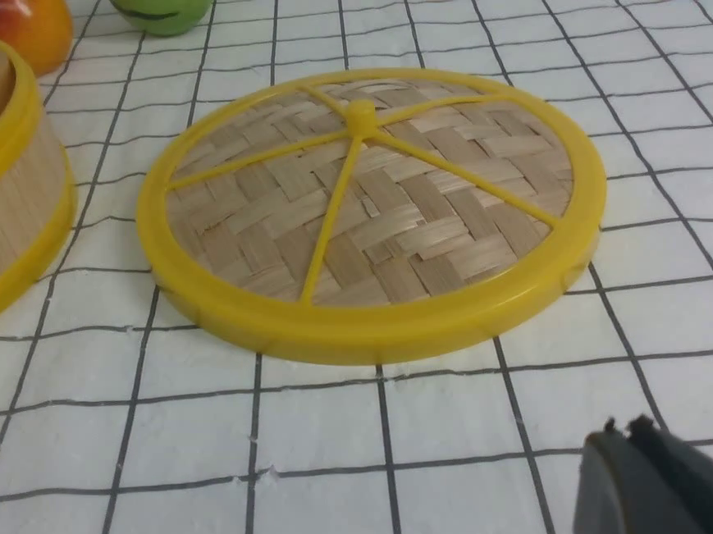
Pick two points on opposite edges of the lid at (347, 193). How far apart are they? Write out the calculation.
True size ≈ 20.3 cm
Edges: (166, 224), (594, 153)
Apparent size = √((594 - 166)² + (224 - 153)²) = 434 px
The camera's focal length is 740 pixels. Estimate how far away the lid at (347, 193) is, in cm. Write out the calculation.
Depth = focal length · true size / apparent size = 740 · 20.3 / 434 = 34.6 cm
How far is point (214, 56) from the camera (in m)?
0.52
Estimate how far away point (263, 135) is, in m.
0.38
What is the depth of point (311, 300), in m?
0.30
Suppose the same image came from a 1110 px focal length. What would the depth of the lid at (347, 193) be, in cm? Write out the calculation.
Depth = focal length · true size / apparent size = 1110 · 20.3 / 434 = 51.9 cm
